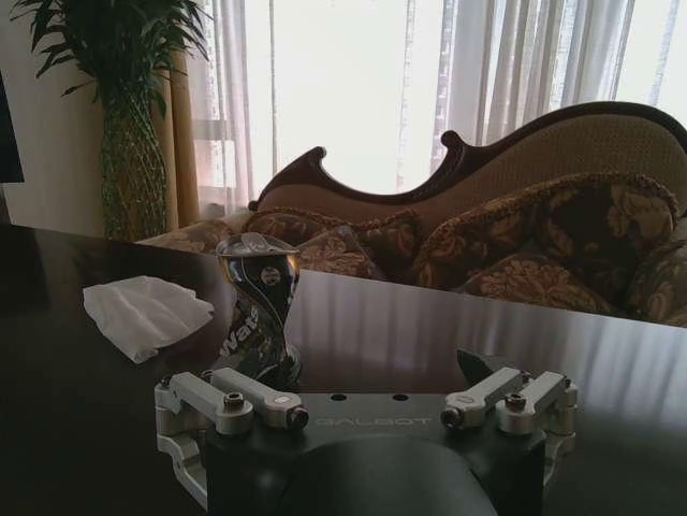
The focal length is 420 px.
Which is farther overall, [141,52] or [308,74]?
[308,74]

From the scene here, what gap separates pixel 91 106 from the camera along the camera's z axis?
8.239ft

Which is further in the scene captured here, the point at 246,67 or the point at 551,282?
the point at 246,67

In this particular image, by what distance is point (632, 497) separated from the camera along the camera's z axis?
0.21 metres

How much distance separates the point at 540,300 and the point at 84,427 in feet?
3.55

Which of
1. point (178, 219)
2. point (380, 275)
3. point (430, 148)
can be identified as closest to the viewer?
point (380, 275)

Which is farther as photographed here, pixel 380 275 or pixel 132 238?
pixel 132 238

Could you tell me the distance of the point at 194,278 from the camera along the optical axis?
0.49 metres

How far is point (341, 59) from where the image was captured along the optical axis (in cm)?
215.5

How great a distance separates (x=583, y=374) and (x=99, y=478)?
1.071 feet

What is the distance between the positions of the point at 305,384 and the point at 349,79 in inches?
84.10

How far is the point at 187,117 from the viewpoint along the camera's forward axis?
2531mm

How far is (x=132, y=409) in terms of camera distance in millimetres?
267

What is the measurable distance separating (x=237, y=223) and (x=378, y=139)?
0.93m

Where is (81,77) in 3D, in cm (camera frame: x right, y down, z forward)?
(-151.0, -106.6, 242.2)

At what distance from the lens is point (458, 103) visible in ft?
6.63

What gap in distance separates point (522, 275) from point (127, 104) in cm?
176.6

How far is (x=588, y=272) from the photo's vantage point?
118.4 centimetres

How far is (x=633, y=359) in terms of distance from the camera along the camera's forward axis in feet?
1.11

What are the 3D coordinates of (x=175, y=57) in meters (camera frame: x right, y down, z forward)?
(-0.885, -1.093, 2.240)

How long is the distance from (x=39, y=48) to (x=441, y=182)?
222.1 cm

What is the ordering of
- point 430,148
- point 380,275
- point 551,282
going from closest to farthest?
point 551,282, point 380,275, point 430,148

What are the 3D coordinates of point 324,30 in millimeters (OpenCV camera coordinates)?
(-78, -1183, 2146)
